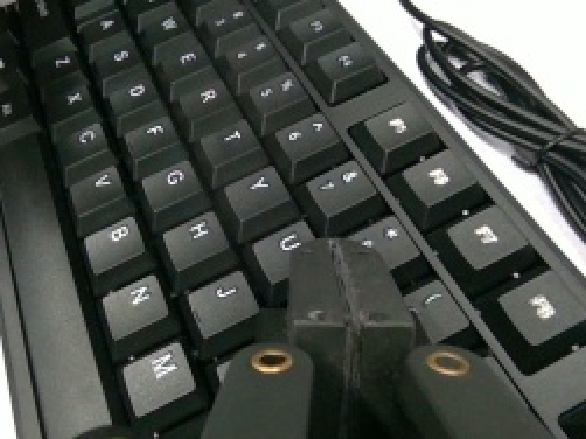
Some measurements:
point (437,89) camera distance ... 6 inches
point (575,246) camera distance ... 5 inches
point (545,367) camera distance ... 4 inches
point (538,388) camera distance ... 4 inches
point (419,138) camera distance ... 5 inches
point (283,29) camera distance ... 6 inches
